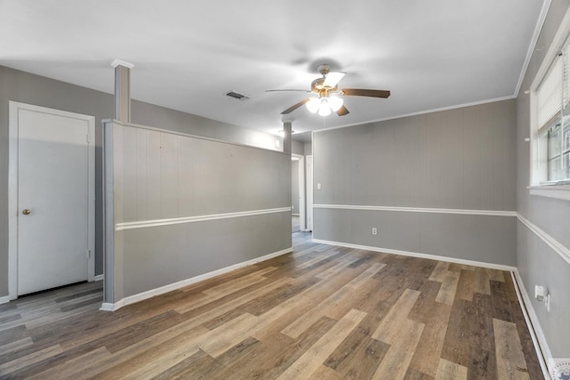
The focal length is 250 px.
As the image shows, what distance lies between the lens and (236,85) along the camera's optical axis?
10.6 ft

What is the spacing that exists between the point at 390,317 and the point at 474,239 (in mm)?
2527

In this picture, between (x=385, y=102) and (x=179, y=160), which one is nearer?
(x=179, y=160)

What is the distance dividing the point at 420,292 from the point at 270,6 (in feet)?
10.6

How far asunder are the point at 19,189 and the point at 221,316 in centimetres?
274

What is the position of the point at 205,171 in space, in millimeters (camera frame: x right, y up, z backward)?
(-1089, 251, -3432)

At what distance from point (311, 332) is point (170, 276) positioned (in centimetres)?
185

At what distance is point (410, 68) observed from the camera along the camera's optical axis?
9.06ft

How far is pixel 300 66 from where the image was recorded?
8.88 ft

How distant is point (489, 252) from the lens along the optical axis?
3.76 metres

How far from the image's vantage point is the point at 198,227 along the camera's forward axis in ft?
11.0

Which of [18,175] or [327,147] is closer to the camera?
[18,175]

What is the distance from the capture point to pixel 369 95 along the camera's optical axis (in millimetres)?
2648

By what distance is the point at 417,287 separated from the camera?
3.04 metres

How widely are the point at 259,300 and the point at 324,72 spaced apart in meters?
2.57

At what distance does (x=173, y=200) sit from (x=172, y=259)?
0.72 m

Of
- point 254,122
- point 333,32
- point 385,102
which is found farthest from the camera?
point 254,122

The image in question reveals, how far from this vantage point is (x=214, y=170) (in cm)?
355

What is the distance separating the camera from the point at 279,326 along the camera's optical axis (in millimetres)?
2207

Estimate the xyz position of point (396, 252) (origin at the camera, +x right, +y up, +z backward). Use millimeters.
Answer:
(2051, -1148, -4597)

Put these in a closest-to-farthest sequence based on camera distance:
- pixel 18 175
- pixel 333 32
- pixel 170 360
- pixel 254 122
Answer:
pixel 170 360
pixel 333 32
pixel 18 175
pixel 254 122

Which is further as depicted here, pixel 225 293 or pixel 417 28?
pixel 225 293

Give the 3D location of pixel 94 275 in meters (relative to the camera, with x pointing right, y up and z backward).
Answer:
(-2.58, -1.16, -3.40)
